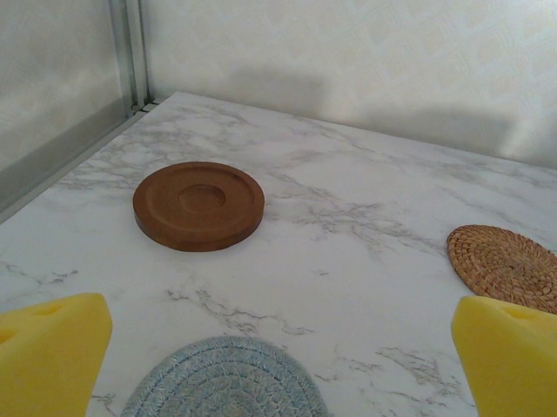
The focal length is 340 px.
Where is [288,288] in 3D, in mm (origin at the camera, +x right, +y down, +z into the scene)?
(8, 57, 239)

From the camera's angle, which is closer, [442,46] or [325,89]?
[442,46]

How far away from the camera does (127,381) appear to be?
177mm

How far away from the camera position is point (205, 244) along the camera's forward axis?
0.25 meters

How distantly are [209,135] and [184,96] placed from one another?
0.391ft

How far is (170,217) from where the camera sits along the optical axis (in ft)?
0.88

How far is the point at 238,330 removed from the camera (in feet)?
0.69

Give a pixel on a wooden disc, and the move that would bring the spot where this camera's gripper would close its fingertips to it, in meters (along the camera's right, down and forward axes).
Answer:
[198, 206], offset (-0.067, -0.030, 0.191)

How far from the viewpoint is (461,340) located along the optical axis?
0.301ft

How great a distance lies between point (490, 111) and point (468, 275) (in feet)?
0.89

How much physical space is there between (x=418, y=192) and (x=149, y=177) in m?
0.27

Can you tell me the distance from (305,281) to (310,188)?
0.386 ft

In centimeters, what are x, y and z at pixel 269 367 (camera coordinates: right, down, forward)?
(-0.5, 9.1, 19.2)

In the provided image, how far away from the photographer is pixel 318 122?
47.0 centimetres

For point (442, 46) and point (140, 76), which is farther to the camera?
point (140, 76)

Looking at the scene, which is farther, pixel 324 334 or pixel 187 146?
pixel 187 146

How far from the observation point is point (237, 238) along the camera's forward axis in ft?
0.87

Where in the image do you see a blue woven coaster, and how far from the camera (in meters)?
(227,379), 0.184 meters

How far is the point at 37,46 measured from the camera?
327 millimetres
